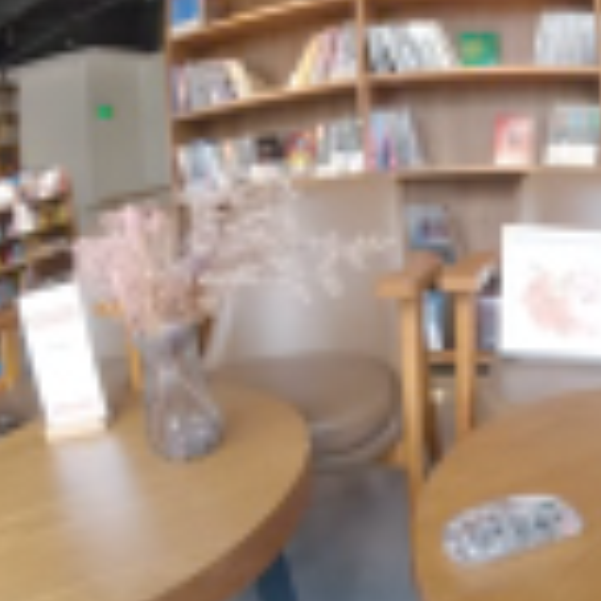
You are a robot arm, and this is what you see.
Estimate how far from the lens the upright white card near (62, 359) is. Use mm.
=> Estimated at 795 millimeters.
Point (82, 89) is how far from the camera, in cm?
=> 592.8 centimeters from the camera.
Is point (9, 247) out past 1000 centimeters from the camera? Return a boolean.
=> false
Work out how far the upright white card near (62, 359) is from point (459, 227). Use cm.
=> Somewhere around 187.8 centimeters.
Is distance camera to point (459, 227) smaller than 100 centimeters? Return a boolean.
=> false
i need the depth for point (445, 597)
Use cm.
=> 36.4 centimeters.
